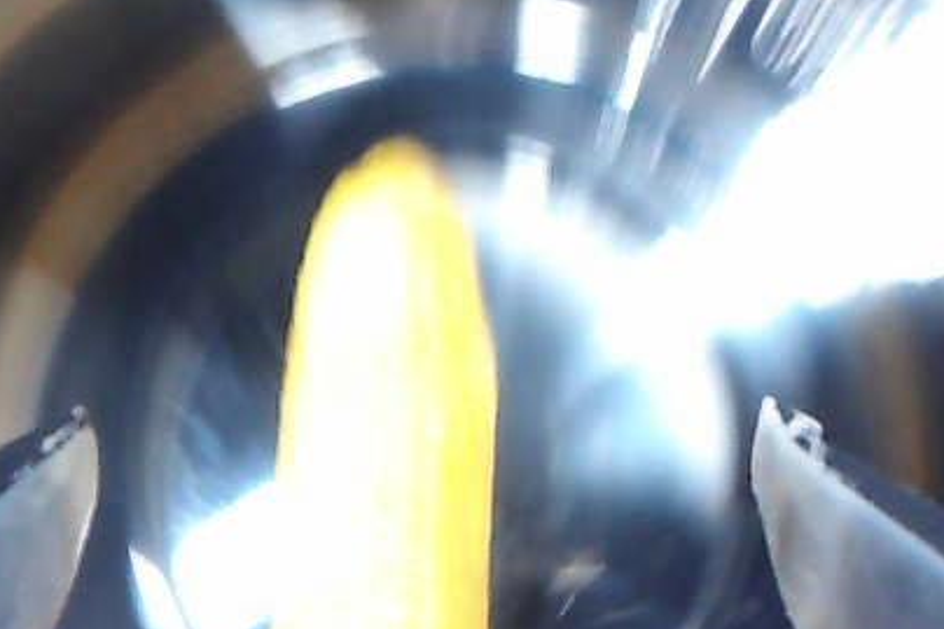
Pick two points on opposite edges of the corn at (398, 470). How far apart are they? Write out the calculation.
Real size: about 3.9 cm
Opposite edges: (276, 469), (491, 472)
Size in pixels = sqrt((491 - 276)^2 + (472 - 469)^2) = 215 px
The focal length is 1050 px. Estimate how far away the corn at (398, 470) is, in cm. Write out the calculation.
Depth = focal length * real size / size in pixels = 1050 * 3.9 / 215 = 19.0 cm
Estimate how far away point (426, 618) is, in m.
0.175
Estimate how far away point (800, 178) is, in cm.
21.5
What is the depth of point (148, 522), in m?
0.244
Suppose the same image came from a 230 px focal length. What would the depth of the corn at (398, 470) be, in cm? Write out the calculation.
Depth = focal length * real size / size in pixels = 230 * 3.9 / 215 = 4.2 cm
